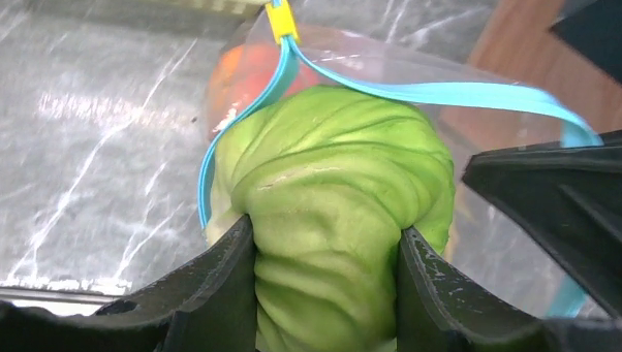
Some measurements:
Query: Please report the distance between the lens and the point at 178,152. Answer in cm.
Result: 35.5 centimetres, roughly.
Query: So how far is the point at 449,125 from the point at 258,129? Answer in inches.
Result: roughly 7.7 inches
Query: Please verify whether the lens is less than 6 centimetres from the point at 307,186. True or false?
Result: False
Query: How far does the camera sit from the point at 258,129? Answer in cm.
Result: Approximately 14.6 centimetres.
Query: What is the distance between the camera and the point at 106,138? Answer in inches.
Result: It's about 13.4 inches away.
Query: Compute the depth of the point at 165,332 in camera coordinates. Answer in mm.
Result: Roughly 66 millimetres.
